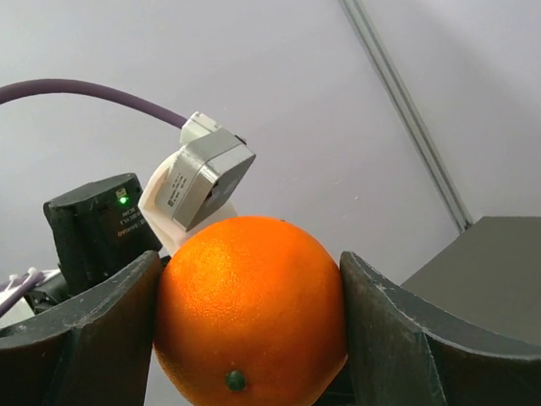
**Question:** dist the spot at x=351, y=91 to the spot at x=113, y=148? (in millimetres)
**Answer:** approx 530 millimetres

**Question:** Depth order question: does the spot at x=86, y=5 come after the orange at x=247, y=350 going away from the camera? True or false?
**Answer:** True

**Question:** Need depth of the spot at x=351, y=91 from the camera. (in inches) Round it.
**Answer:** About 34 inches.

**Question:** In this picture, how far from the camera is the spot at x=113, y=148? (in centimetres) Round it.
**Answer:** The spot at x=113, y=148 sits about 71 centimetres away.

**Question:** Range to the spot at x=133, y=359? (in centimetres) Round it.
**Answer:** Roughly 11 centimetres.

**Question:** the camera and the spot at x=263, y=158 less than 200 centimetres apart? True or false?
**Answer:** True

